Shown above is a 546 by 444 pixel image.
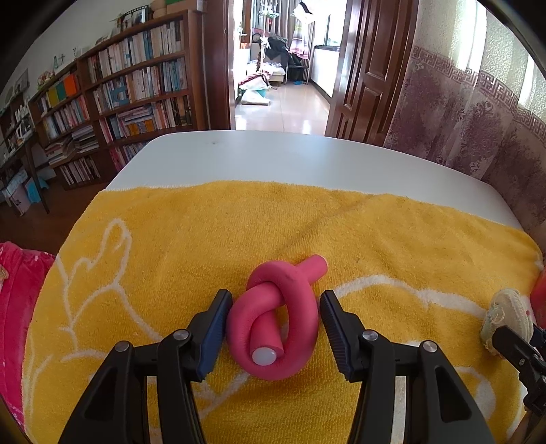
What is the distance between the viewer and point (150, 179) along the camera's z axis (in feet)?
0.67

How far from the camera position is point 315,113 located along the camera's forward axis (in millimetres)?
2240

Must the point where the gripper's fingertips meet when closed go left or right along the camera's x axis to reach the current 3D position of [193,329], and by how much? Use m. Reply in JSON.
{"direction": "left", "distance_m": 0.036}

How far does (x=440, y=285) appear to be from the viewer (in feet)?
0.44

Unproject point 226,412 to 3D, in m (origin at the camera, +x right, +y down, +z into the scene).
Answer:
(-0.026, 0.090, 0.080)

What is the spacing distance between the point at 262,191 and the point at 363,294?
0.12m

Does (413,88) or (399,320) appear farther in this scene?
(413,88)

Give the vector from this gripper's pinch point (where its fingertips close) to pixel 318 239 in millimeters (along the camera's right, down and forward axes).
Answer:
(32, -36, 26)

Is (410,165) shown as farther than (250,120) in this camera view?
No

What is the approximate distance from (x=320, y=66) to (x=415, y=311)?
4167 mm

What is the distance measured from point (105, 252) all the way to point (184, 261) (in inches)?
3.16

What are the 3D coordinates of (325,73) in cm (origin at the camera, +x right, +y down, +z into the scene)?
(83.1, -284.6, 267.9)

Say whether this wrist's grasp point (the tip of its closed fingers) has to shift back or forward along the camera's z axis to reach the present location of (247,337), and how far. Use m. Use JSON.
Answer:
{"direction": "back", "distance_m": 0.036}

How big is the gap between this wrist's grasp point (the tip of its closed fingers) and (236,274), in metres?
0.03

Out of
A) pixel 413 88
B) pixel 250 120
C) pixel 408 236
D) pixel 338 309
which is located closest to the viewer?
pixel 338 309

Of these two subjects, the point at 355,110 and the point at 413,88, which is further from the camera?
the point at 355,110

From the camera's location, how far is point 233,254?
5.65 inches

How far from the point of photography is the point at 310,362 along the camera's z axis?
10.1 cm

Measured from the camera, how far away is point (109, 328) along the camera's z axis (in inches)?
3.90

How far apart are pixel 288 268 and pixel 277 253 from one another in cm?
4.0

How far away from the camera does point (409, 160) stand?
0.28 m

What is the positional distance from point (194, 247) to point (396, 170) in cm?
27.0

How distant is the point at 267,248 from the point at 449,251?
180mm

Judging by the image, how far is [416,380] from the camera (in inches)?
2.09

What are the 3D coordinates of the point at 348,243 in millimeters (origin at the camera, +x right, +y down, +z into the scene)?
(56, 2, 155)

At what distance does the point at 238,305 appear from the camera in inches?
3.94

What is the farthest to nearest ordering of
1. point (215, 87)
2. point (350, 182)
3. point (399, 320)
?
point (215, 87) > point (350, 182) > point (399, 320)
